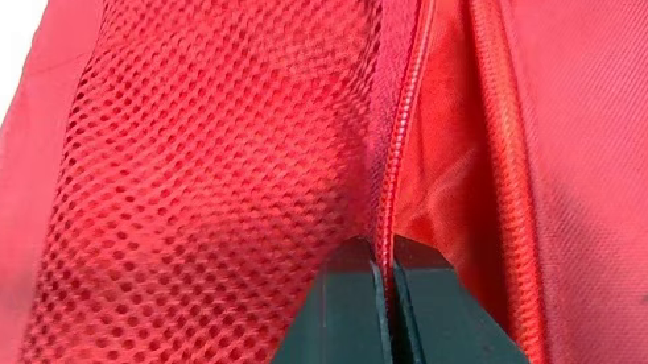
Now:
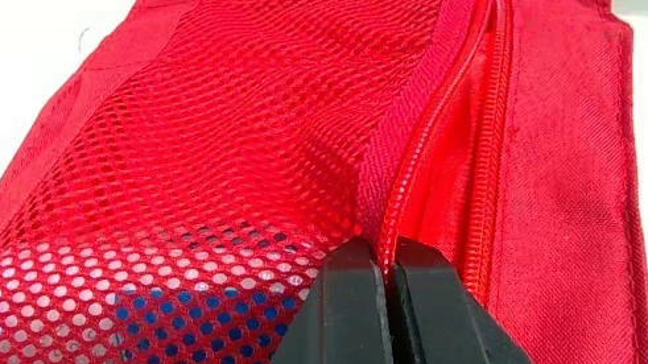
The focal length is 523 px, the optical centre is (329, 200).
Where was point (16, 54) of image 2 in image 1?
out of view
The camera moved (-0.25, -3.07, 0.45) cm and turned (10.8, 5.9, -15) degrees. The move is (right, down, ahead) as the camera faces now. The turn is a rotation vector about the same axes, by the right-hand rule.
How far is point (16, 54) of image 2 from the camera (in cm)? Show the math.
Same point in image 1: out of view, so can't triangulate
Depth by eye ≈ 21.4 cm
